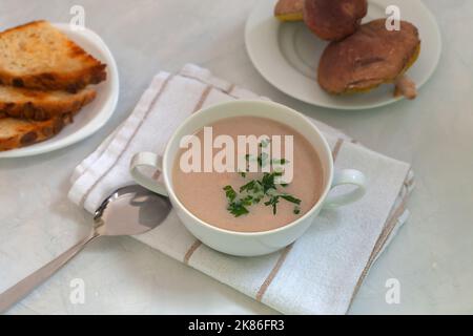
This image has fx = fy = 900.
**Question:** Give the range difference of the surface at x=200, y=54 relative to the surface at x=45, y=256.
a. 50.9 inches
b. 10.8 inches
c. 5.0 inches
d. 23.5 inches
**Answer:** c. 5.0 inches

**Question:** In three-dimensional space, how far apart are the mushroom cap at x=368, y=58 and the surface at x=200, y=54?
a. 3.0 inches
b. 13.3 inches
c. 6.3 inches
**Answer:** c. 6.3 inches

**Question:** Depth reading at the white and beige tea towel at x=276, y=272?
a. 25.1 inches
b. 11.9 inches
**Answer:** a. 25.1 inches

